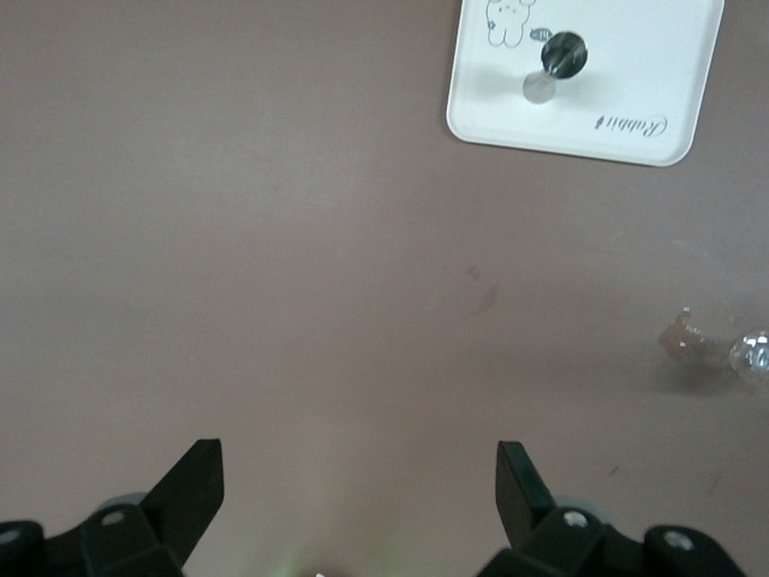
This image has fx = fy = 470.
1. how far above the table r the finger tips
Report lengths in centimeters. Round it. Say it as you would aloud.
forty-eight centimetres
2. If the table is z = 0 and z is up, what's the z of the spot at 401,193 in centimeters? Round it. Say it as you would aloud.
zero centimetres
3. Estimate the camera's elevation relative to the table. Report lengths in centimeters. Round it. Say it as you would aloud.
sixty-three centimetres
